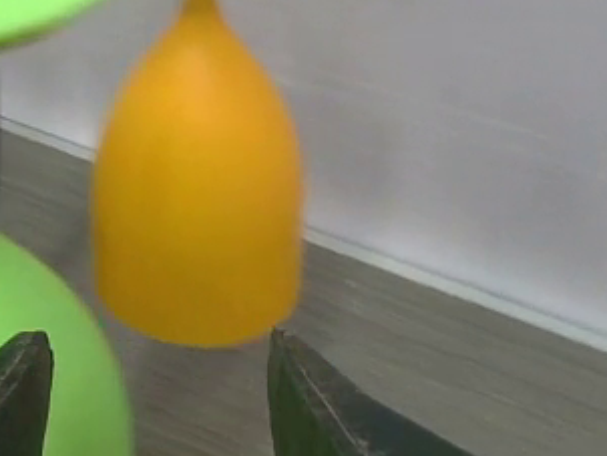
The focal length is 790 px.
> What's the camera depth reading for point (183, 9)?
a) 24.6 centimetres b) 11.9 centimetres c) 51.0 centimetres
a
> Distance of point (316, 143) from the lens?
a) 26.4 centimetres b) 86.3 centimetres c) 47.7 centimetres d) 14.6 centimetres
c
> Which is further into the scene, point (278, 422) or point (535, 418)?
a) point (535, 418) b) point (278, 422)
a
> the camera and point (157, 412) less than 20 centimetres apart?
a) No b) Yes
a
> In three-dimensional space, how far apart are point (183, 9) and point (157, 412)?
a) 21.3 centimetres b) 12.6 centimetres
a
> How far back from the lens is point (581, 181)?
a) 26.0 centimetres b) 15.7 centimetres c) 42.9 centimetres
c
